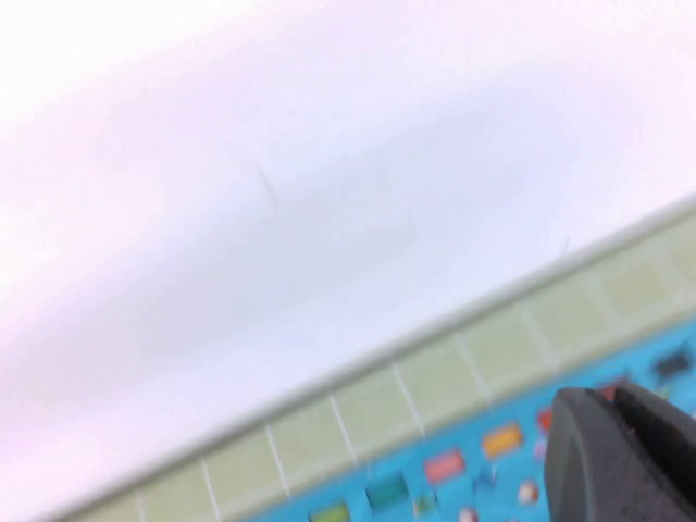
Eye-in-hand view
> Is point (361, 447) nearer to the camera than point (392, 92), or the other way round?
Point (361, 447)
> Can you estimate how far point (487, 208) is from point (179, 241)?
~23.3 cm
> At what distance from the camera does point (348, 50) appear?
~52.0 cm
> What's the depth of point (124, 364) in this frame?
~46.3 cm
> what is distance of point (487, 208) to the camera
~49.9 cm
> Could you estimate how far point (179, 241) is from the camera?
~49.7 cm
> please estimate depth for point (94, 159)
~50.2 cm
